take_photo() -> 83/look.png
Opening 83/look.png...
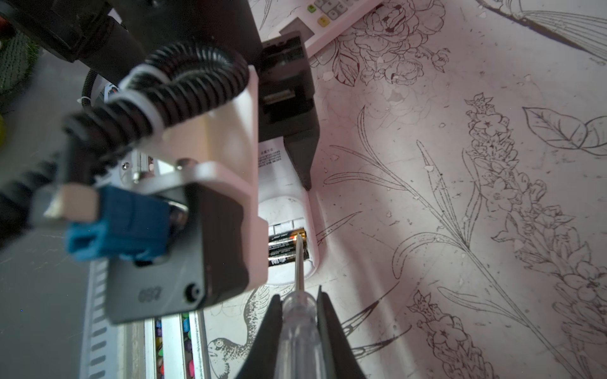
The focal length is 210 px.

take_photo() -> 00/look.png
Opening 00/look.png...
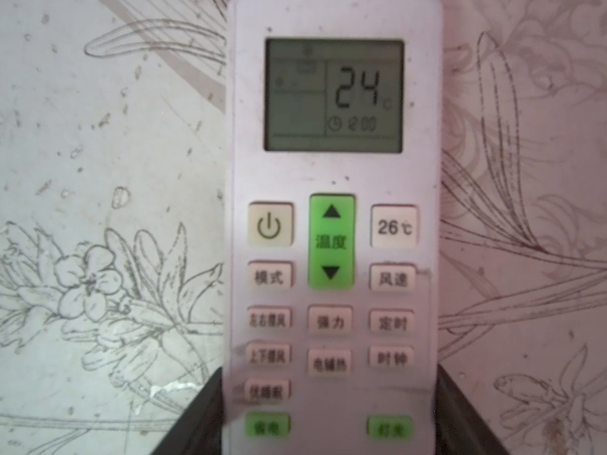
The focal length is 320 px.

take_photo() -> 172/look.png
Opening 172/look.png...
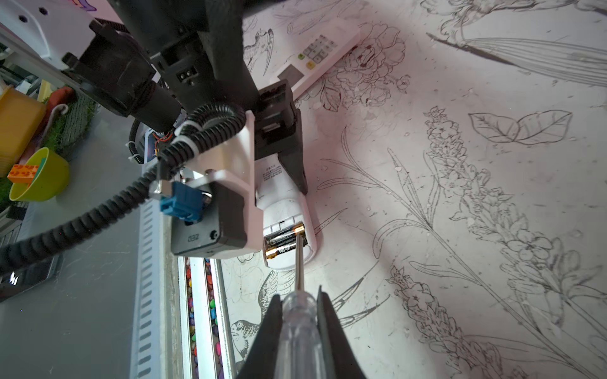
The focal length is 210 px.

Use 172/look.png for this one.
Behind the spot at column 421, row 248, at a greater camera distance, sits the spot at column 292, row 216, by 1.5 inches.
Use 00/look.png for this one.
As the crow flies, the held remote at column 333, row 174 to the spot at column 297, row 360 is 1.7 inches.
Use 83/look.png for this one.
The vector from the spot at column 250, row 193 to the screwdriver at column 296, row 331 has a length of 1.9 inches.
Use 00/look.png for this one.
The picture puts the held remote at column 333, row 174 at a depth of 3.1 inches.
